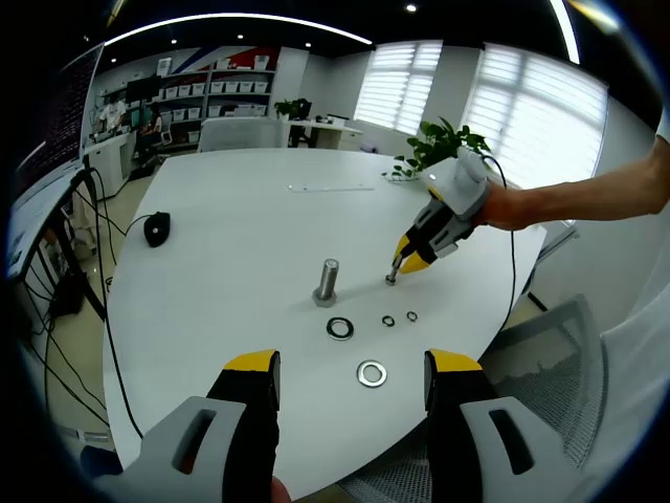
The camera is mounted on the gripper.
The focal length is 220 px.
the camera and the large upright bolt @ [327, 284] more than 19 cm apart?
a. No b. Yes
b
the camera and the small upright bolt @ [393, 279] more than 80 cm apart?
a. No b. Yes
a
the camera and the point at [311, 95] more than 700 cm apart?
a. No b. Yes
a
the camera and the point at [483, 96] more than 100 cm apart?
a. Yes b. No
a
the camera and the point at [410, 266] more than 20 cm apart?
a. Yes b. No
a
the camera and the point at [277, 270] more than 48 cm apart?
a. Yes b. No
b
